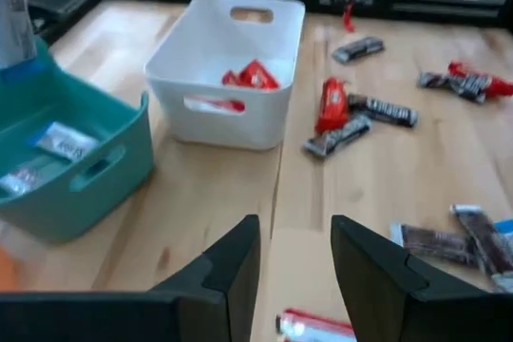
What's the sideways correction so the jaws line up with the red candy at x=313, y=326? Answer: Right: 21 millimetres
In the direction the gripper is pointing, how far off is the red candy at x=313, y=326? Answer: 67 millimetres
